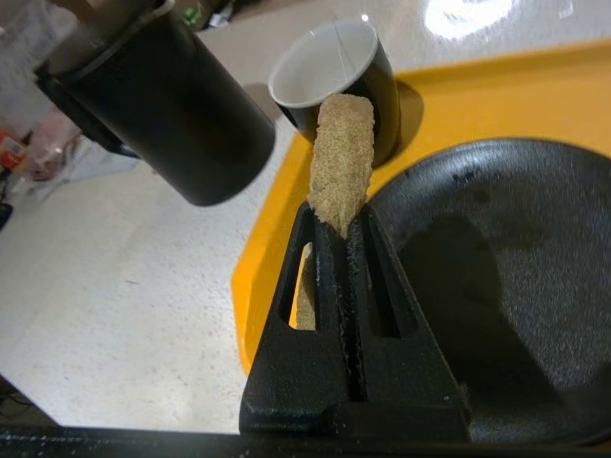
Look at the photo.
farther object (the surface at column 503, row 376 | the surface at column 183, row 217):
the surface at column 183, row 217
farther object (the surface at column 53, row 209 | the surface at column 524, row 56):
the surface at column 53, row 209
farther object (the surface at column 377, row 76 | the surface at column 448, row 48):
the surface at column 448, row 48
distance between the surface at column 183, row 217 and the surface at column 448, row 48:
31.3 centimetres
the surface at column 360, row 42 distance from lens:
30.5 centimetres
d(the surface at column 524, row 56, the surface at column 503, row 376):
23.4 centimetres
